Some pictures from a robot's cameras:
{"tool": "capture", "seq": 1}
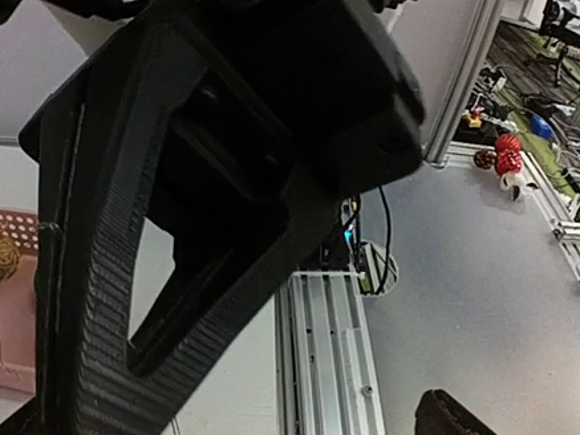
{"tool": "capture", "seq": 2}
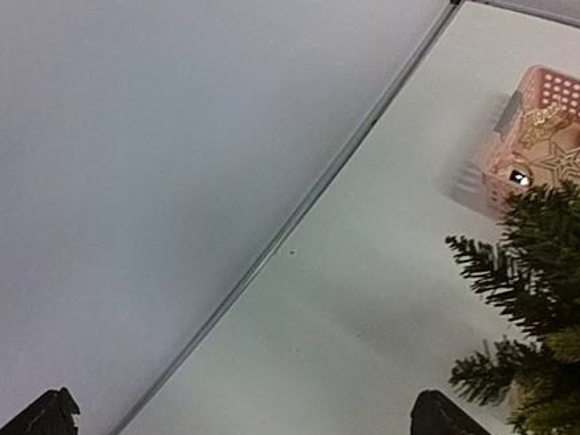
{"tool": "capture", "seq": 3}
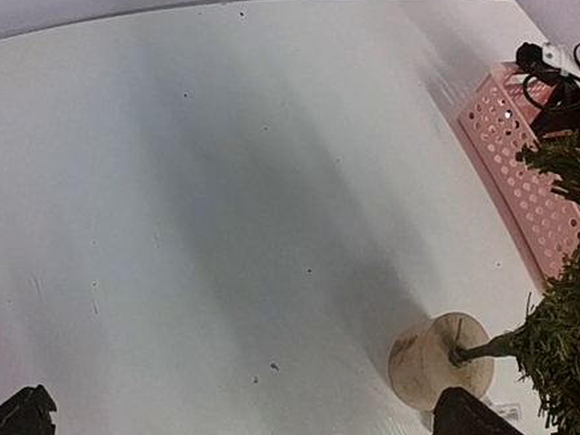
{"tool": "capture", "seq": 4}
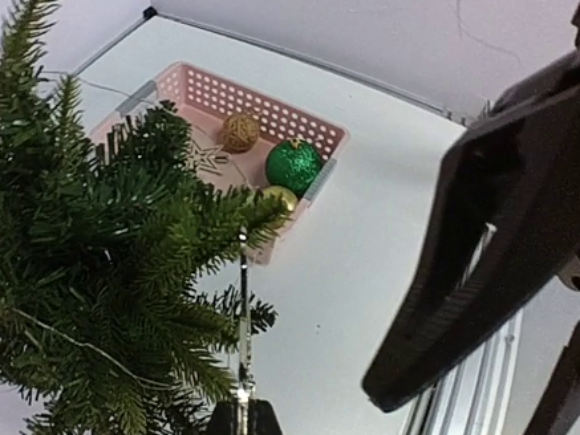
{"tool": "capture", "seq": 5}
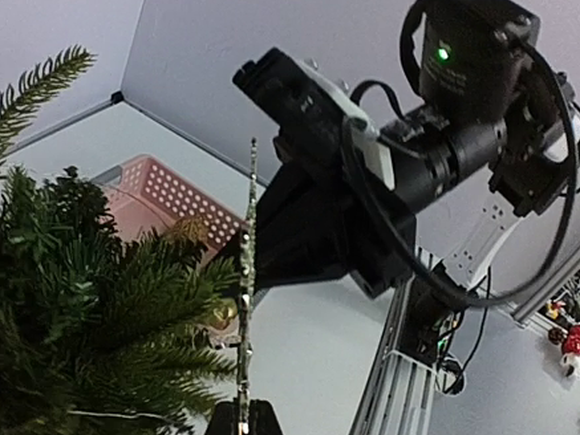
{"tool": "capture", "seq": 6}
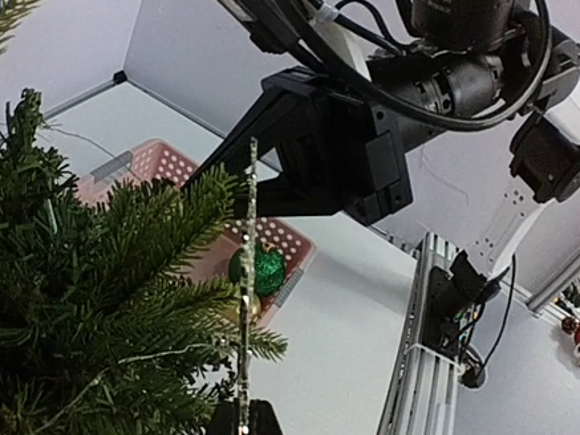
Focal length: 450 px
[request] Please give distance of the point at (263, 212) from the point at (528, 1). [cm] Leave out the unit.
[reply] 20.1
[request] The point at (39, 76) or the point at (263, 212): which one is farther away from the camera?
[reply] point at (39, 76)
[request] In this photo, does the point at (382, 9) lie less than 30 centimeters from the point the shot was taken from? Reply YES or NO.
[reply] NO.
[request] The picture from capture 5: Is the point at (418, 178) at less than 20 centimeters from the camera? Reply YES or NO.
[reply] NO.
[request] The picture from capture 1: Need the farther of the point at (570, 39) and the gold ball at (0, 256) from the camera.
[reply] point at (570, 39)
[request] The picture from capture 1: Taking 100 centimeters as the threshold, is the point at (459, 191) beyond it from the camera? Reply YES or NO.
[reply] NO.
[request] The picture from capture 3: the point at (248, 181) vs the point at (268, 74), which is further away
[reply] point at (268, 74)
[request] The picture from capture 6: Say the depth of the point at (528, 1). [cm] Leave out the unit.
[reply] 22.2
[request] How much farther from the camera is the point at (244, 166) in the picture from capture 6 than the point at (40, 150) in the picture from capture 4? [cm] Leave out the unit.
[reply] 6.0
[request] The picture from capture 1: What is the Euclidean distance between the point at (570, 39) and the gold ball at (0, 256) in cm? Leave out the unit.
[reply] 471.4
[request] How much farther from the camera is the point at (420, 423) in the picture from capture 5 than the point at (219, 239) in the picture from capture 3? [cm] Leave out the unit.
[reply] 27.2
